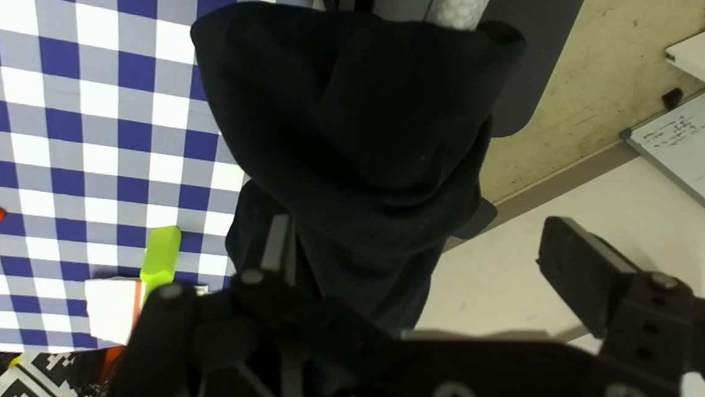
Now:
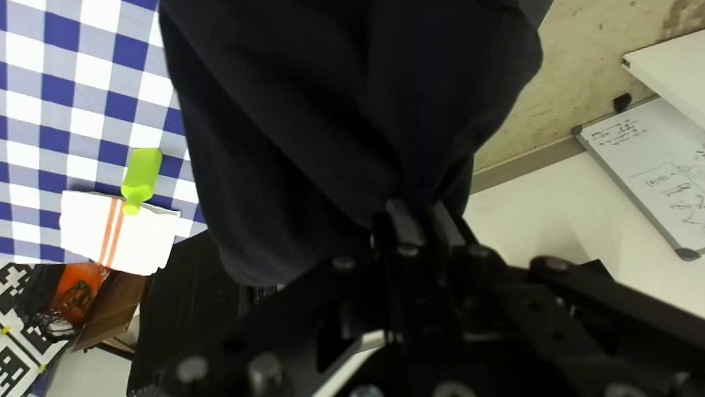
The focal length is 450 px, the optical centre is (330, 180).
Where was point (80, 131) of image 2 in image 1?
[95, 219]
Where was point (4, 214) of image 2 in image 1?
[33, 308]
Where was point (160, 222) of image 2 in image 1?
hidden
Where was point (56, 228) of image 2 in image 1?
[84, 315]
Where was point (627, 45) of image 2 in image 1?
[668, 38]
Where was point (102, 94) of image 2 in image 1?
[113, 180]
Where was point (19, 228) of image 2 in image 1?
[49, 319]
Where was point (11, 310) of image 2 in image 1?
[65, 382]
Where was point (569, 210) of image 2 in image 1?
[630, 223]
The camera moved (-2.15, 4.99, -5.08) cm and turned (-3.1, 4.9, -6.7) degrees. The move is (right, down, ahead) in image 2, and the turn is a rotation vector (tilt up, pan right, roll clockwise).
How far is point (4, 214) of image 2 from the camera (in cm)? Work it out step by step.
Same point in image 1: (33, 308)
Lens distortion: small
Corrected for the turn = (33, 308) rotated by (3.1, -4.9, 6.7) degrees = (-34, 250)
Disparity in x = -34 - 4 = -38 px
Pixels from centre = -34 - 330 = -364 px
Depth = (focal length * move right - pixels from centre * move ahead) / disparity = (450 * (-2.15) - (-364) * (-5.08)) / (-38) = (-967.5 - 1849.12) / (-38) = -2816.62 / (-38) = 74.1 cm
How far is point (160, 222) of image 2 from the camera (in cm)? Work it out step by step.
Same point in image 1: hidden, so can't triangulate
Depth: about 75.8 cm
